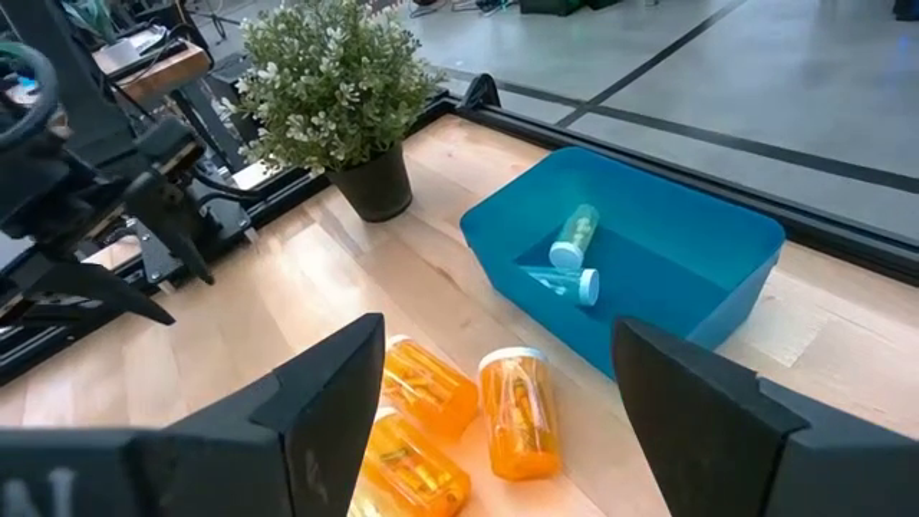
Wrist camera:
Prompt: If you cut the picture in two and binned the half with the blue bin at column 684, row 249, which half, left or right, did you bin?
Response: Right

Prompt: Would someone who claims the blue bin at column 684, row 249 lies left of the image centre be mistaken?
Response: Yes

